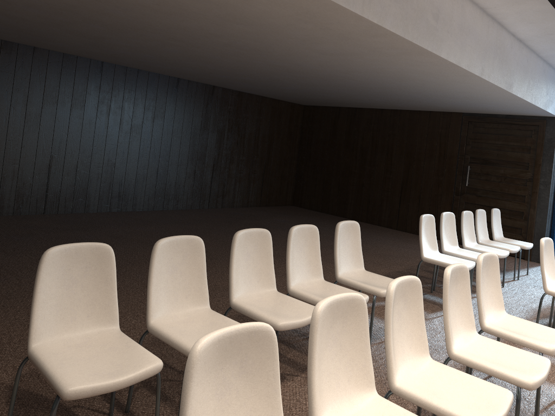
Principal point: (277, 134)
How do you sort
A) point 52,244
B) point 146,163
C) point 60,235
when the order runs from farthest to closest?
point 146,163 > point 60,235 > point 52,244

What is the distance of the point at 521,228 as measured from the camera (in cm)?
817

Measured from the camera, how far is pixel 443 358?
3.65m

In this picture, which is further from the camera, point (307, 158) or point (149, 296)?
point (307, 158)

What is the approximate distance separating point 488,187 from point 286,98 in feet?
14.3

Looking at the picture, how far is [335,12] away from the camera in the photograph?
3361mm

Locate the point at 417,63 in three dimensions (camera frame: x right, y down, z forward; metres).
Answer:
(1.42, -0.72, 4.80)

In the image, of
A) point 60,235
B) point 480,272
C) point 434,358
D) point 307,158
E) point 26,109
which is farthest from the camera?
point 307,158

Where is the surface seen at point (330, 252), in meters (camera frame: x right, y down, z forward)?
(0.77, 1.71, 6.87)

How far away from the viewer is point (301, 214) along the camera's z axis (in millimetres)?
10218

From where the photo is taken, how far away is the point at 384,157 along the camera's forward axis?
32.7 feet

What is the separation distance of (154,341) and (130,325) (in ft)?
1.07

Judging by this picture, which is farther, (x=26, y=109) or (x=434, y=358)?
(x=26, y=109)

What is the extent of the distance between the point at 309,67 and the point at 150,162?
395 centimetres

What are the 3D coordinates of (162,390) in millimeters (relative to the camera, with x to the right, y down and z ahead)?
(-664, 1479, 2740)

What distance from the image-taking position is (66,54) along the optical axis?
724 centimetres

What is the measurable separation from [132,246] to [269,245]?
10.4ft

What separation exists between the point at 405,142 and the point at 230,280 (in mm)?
7316

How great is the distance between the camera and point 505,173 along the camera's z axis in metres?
8.40

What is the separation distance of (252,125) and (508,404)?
27.7 feet

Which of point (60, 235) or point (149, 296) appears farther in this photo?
point (60, 235)

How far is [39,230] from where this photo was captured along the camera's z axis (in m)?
6.15

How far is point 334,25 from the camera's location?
12.1 ft
